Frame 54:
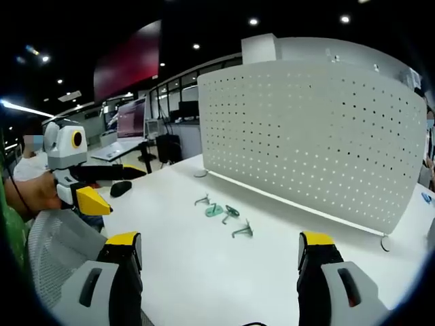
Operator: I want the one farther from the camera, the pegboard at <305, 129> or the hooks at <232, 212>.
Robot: The hooks
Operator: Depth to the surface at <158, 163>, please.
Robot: 2.841 m
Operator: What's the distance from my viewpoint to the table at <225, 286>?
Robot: 0.175 m
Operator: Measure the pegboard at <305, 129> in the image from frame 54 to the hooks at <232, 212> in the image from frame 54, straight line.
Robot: 0.263 m
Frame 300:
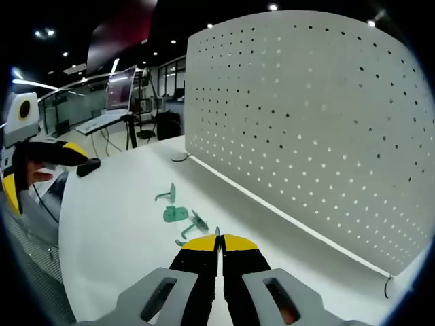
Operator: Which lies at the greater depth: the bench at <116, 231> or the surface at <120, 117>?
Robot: The surface at <120, 117>
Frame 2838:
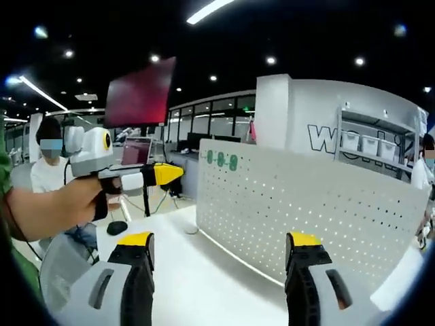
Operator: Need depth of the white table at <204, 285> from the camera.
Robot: 0.297 m
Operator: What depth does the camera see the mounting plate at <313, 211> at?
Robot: 0.246 m
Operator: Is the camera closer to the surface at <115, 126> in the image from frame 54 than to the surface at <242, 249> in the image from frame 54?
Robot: No
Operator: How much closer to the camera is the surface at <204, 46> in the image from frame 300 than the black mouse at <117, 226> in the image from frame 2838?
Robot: 0.186 m
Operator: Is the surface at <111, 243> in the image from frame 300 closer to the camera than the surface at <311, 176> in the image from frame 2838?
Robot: Yes
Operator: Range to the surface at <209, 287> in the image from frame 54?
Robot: 0.175 m
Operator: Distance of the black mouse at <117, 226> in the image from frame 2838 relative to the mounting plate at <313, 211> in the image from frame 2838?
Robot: 0.648 m
